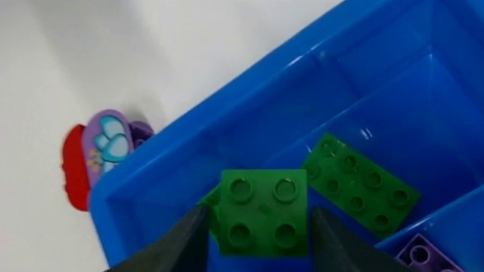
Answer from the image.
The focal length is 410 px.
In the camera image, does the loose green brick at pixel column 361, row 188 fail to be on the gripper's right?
No
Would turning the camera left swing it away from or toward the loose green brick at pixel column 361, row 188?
Away from
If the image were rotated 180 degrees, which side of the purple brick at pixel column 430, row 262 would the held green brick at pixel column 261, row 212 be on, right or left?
Right
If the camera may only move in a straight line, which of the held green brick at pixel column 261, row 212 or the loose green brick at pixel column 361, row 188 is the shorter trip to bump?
The held green brick
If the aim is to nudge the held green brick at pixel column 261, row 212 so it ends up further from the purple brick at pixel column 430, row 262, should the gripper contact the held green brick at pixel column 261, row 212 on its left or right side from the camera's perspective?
Right
